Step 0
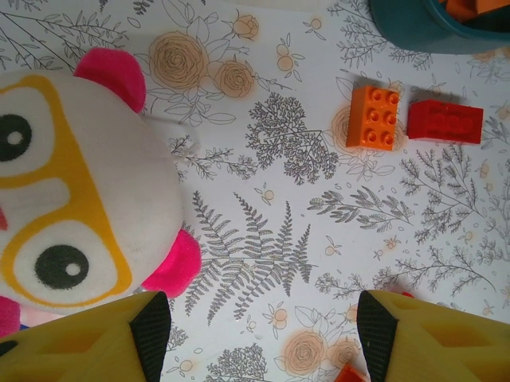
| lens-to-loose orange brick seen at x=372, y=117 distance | 24.3 cm |
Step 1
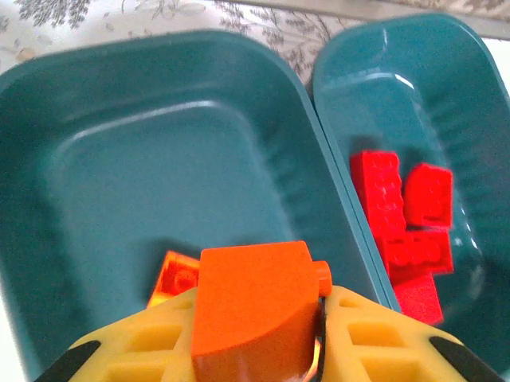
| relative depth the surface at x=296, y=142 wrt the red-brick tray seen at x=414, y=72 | -7.6 cm |
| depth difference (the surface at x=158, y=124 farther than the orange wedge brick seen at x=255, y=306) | 13.6 cm |
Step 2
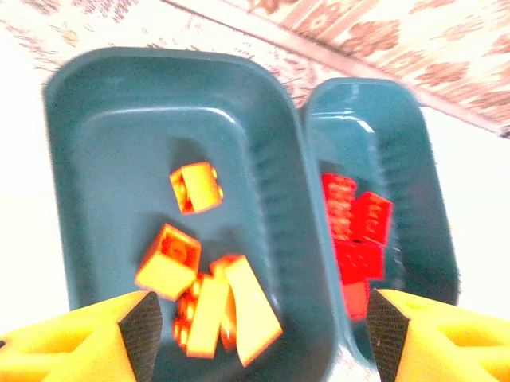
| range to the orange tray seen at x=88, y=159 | 21.2 cm |
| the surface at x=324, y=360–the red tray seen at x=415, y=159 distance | 22.3 cm |
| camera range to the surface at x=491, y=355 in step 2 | 5.7 cm |
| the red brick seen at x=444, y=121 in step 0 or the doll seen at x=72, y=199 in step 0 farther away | The red brick |
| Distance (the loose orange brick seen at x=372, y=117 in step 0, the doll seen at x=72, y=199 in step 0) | 21.2 cm |
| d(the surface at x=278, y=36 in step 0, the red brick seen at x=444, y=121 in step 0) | 15.6 cm |
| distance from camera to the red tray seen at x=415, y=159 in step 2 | 32.8 cm |
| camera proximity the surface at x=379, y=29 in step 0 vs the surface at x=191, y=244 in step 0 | The surface at x=191, y=244 in step 0 |
